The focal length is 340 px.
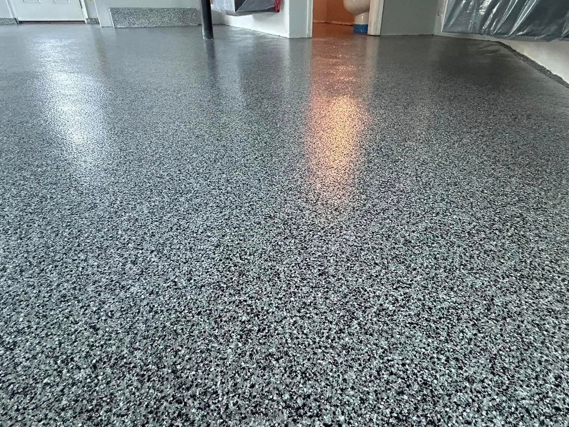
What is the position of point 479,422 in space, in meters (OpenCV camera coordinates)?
(0.18, 0.19, 0.31)

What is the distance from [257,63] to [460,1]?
1.17 m

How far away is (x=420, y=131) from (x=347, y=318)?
79 centimetres

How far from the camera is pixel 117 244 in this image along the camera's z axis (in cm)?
56

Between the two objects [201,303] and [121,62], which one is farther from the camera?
[121,62]

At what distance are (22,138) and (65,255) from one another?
2.19 ft

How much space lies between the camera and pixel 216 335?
41cm

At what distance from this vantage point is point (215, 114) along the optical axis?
118cm

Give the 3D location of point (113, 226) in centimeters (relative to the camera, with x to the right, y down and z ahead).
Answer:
(-29, 2, 60)

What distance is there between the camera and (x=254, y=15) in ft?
12.8

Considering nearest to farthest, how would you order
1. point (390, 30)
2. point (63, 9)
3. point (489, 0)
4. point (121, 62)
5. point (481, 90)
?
point (489, 0), point (481, 90), point (121, 62), point (390, 30), point (63, 9)

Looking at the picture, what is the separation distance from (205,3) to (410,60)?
1.80m

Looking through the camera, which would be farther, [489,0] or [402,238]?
[489,0]

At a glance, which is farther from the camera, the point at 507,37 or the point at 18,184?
the point at 507,37

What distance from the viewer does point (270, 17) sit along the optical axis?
141 inches

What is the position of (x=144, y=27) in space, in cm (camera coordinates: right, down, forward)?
(-186, -249, 451)

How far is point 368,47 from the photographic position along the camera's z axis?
9.39ft

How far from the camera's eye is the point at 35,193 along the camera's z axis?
2.34ft

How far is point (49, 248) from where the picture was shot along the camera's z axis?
554 millimetres

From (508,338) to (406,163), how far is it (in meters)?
0.51

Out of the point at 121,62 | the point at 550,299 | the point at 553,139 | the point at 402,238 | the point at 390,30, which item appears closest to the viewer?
the point at 550,299

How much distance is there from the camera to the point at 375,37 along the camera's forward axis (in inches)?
146

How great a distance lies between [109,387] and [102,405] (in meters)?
0.02
